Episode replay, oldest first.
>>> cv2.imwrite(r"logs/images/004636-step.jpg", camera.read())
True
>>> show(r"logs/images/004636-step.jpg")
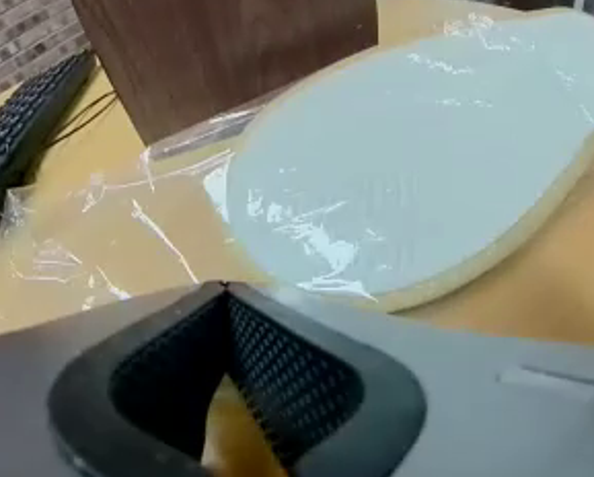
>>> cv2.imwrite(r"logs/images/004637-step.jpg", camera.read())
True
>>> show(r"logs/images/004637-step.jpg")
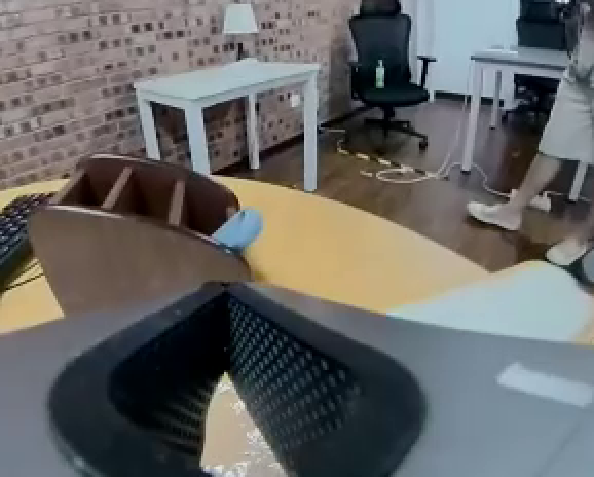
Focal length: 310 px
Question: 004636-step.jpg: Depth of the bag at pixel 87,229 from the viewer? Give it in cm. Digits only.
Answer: 14.7

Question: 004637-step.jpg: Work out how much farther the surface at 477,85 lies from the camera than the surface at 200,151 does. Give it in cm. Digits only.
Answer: 55.3

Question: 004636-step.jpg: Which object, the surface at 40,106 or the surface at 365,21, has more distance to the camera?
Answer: surface at 40,106

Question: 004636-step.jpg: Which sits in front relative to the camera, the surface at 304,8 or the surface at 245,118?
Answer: surface at 304,8

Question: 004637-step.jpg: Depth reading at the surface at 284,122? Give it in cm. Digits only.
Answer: 232.2

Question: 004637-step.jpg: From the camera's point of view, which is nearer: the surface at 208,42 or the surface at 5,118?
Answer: surface at 5,118

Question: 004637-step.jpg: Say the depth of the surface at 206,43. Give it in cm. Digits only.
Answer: 149.5

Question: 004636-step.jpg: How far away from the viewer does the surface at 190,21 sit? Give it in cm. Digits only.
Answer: 11.5

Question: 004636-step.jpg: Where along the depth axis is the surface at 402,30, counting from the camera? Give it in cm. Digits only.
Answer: 23.1

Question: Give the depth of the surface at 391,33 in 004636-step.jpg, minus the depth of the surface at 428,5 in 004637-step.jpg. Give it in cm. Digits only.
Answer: -274.8

